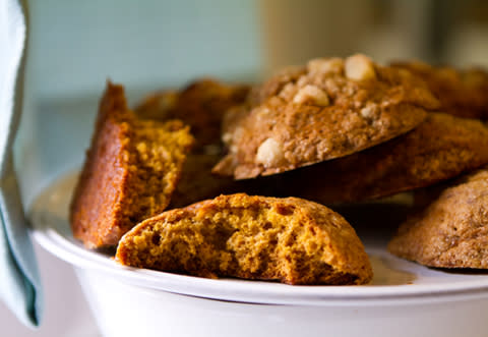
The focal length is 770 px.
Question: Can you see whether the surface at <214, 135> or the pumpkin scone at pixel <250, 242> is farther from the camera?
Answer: surface at <214, 135>

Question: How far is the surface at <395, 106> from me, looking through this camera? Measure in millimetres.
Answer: 260

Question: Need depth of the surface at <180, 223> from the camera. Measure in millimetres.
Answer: 235

